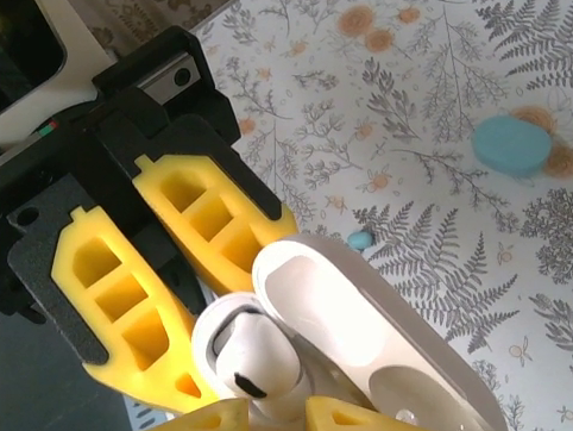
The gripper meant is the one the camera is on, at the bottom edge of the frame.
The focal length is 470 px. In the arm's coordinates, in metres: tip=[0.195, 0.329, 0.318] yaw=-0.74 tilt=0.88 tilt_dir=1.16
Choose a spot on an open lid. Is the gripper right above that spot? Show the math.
Open lid: at (375, 337)
Where the gripper would land: (276, 418)
Error right in the picture ≈ 0.023 m
Error up in the picture ≈ 0.014 m
Picture right, in the arm's axes = (cos(yaw), sin(yaw)) = (cos(-0.74), sin(-0.74)) = (0.738, -0.674)
Picture up, in the arm's axes = (-sin(yaw), cos(yaw)) = (0.674, 0.738)
Move = error right × picture right + error up × picture up = 0.023 × (0.738, -0.674) + 0.014 × (0.674, 0.738) = (0.026, -0.005) m
Target = tip + move = (0.195, 0.329) + (0.026, -0.005) = (0.221, 0.324) m
Length of the move = √(0.026² + (-0.005)²) = 0.026 m
Lined up (within 0.02 m)? 0.026 ≥ 0.02, so no
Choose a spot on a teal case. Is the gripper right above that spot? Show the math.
Teal case: at (514, 145)
Where the gripper would land: (276, 418)
Error right in the picture ≈ 0.103 m
Error up in the picture ≈ 0.205 m
Picture right, in the arm's axes = (cos(yaw), sin(yaw)) = (cos(-0.74), sin(-0.74)) = (0.738, -0.674)
Picture up, in the arm's axes = (-sin(yaw), cos(yaw)) = (0.674, 0.738)
Move = error right × picture right + error up × picture up = 0.103 × (0.738, -0.674) + 0.205 × (0.674, 0.738) = (0.214, 0.082) m
Target = tip + move = (0.195, 0.329) + (0.214, 0.082) = (0.409, 0.411) m
Length of the move = √(0.214² + 0.082²) = 0.229 m
Lined up (within 0.02 m)? 0.229 ≥ 0.02, so no
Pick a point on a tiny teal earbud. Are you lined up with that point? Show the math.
Tiny teal earbud: at (361, 241)
Where the gripper would land: (276, 418)
Error right in the picture ≈ -0.030 m, ignoring height (the point only appears right of the landing spot because of the viewpoint)
Error up in the picture ≈ 0.151 m
Picture right, in the arm's axes = (cos(yaw), sin(yaw)) = (cos(-0.74), sin(-0.74)) = (0.738, -0.674)
Picture up, in the arm's axes = (-sin(yaw), cos(yaw)) = (0.674, 0.738)
Move = error right × picture right + error up × picture up = -0.030 × (0.738, -0.674) + 0.151 × (0.674, 0.738) = (0.080, 0.132) m
Target = tip + move = (0.195, 0.329) + (0.080, 0.132) = (0.275, 0.461) m
Length of the move = √(0.080² + 0.132²) = 0.154 m
Lined up (within 0.02 m)? 0.154 ≥ 0.02, so no
